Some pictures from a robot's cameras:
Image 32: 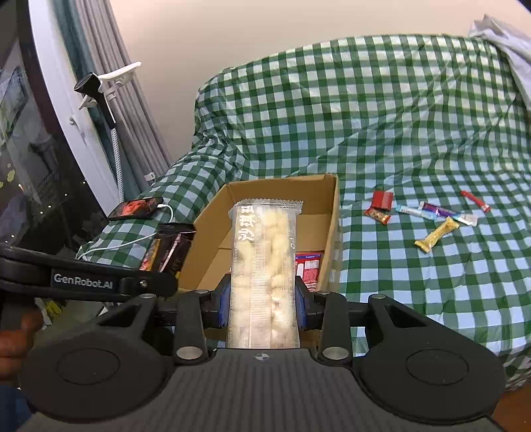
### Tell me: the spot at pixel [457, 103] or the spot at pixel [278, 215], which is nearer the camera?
The spot at pixel [278, 215] is closest.

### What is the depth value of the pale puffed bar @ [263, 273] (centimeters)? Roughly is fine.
Close to 13 centimeters.

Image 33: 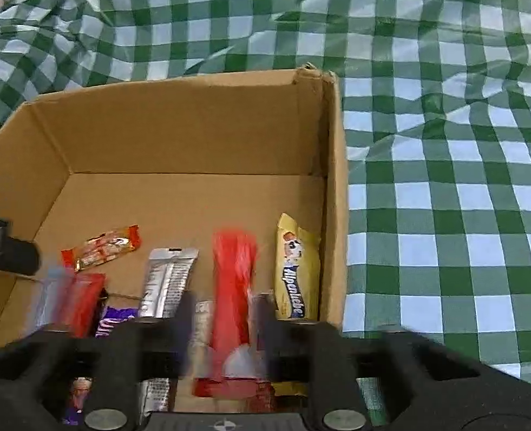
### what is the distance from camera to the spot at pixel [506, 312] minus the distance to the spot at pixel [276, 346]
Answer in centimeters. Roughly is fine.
Depth difference is 17 centimeters.

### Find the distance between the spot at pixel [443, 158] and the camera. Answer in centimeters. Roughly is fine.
36 centimeters.

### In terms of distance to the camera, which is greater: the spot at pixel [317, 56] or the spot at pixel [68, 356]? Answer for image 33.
It's the spot at pixel [317, 56].

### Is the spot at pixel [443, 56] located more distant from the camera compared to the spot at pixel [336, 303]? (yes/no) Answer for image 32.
Yes

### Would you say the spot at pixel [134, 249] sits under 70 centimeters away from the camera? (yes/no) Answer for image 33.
Yes

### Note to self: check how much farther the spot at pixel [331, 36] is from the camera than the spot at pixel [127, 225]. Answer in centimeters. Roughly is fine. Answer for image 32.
15 centimeters more distance.

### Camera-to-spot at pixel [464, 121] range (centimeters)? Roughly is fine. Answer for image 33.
The depth is 39 centimeters.

